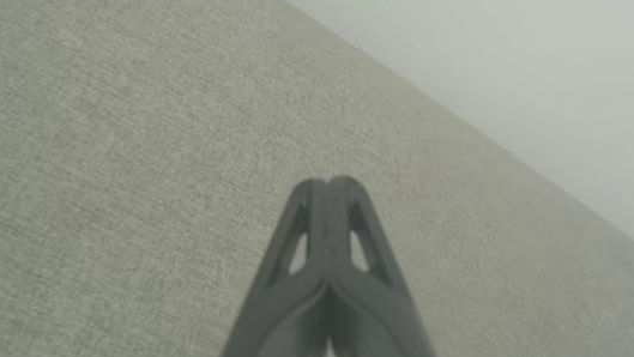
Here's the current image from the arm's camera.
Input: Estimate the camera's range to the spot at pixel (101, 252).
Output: The spot at pixel (101, 252) sits about 8.1 in away.
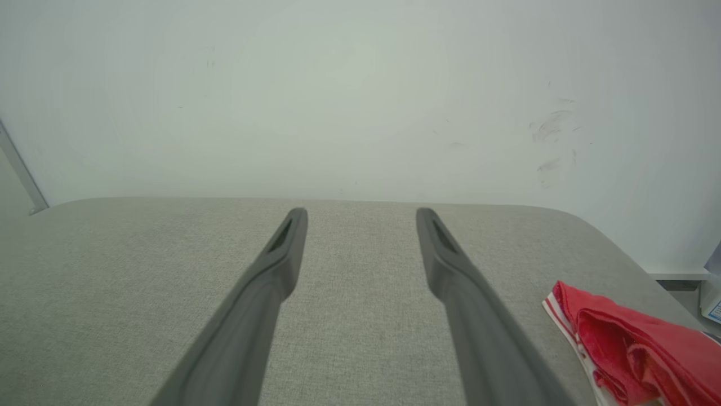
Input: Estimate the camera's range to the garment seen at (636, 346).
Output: The garment seen at (636, 346) sits about 7.5 in away.
